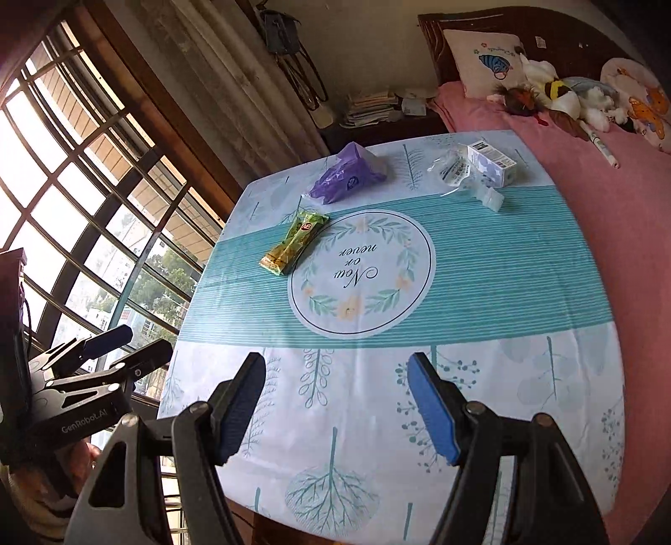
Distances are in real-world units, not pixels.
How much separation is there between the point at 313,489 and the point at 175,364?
1.048 feet

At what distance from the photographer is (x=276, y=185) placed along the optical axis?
54.8 cm

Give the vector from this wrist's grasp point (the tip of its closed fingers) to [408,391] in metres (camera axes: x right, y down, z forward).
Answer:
(0.068, 0.063, 0.098)

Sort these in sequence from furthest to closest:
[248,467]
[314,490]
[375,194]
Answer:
1. [375,194]
2. [248,467]
3. [314,490]

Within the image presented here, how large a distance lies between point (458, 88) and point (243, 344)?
122.5 cm

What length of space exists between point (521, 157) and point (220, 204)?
3.059 ft

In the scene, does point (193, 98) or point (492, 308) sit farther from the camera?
point (193, 98)

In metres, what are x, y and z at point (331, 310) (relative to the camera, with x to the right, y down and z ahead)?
(-0.005, 0.026, 0.311)

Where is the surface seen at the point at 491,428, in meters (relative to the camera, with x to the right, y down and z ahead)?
(0.049, 0.044, 0.061)

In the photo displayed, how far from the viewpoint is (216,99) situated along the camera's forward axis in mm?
615

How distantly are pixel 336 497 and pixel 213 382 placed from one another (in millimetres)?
232

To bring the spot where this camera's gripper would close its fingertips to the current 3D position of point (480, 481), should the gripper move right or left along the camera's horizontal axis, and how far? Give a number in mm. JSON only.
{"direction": "right", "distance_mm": 35}

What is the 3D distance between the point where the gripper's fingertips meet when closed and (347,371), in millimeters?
143

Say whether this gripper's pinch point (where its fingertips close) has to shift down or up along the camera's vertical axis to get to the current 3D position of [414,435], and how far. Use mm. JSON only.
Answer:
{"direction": "down", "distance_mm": 100}

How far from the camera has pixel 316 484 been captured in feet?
0.672

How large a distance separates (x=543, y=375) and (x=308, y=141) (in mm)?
1073

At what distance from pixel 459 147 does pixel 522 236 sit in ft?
0.788

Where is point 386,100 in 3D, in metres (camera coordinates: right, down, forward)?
(0.217, -0.816, 0.881)

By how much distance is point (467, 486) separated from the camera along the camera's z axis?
4.2cm

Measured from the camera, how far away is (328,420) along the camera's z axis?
9.48 inches

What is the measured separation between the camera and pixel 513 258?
0.248 metres

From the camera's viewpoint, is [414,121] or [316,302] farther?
[414,121]

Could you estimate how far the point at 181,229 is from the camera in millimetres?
735

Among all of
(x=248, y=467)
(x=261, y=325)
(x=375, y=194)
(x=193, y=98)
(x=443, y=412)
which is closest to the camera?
(x=443, y=412)

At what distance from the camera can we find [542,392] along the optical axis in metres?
0.168

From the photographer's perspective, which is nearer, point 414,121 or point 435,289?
point 435,289

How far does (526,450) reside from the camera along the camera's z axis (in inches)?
2.14
